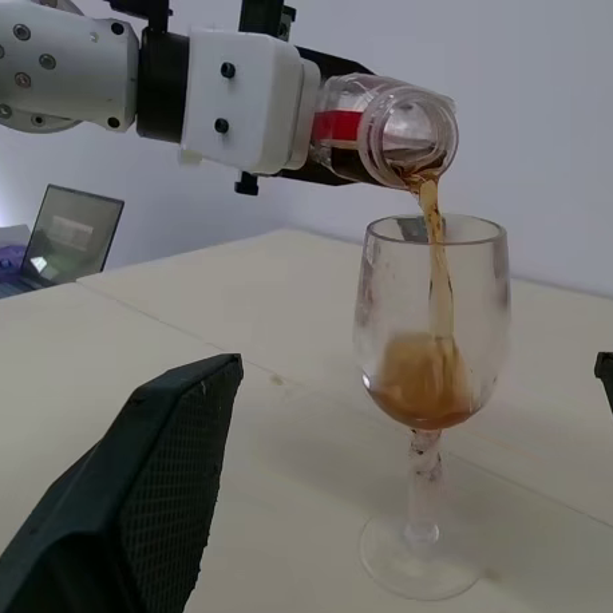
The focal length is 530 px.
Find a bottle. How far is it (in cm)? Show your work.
Position in the image: (383, 130)
Opposite edges: (315, 119), (456, 144)
Span in pixels = √((456 - 315)² + (144 - 119)²) = 143 px
Physical span ≈ 5.7 cm
Depth = focal length · physical span / span in pixels = 530 · 5.7 / 143 = 21.1 cm
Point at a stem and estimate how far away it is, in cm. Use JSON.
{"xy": [424, 458], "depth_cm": 26.7}
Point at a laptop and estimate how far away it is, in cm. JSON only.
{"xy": [76, 221], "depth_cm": 105.5}
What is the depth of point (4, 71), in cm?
20.6
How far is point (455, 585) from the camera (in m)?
0.274
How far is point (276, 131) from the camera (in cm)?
18.9
